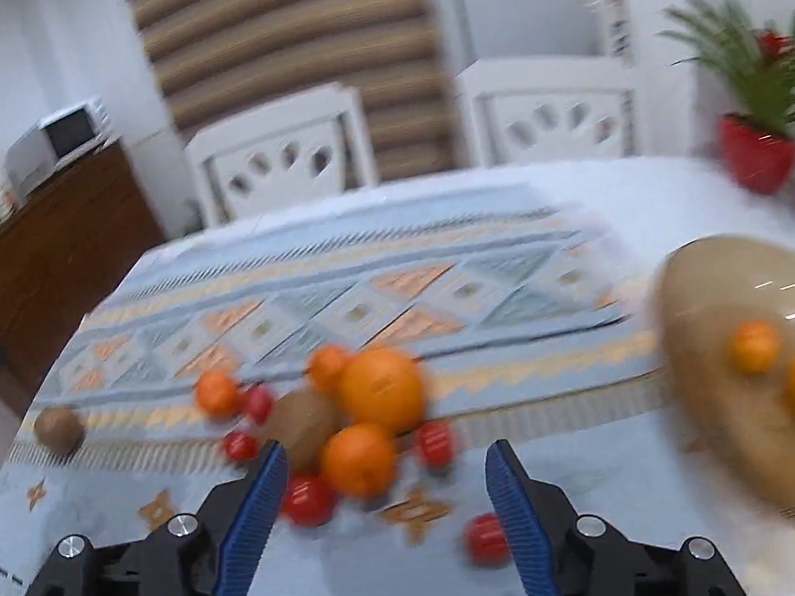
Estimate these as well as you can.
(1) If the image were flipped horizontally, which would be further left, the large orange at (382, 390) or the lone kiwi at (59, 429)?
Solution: the large orange
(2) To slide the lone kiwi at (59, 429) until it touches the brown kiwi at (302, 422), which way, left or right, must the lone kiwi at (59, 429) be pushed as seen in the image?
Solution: right
